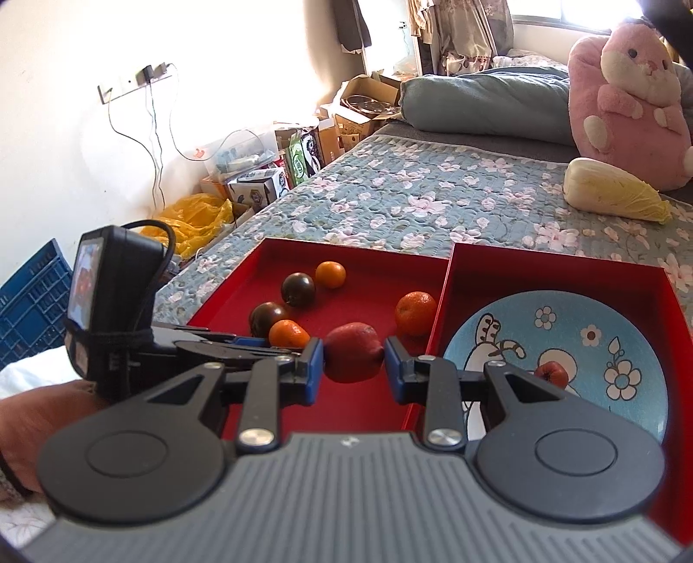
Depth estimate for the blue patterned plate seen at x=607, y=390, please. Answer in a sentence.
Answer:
The blue patterned plate seen at x=607, y=390 sits 192 mm from the camera.
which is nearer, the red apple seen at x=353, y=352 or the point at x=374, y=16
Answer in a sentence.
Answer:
The nearer to the camera, of the red apple seen at x=353, y=352 and the point at x=374, y=16, is the red apple seen at x=353, y=352.
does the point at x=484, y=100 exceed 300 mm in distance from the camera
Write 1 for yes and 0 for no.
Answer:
1
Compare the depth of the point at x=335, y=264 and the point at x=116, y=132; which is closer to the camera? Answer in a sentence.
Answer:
Between the point at x=335, y=264 and the point at x=116, y=132, the one closer to the camera is the point at x=335, y=264.
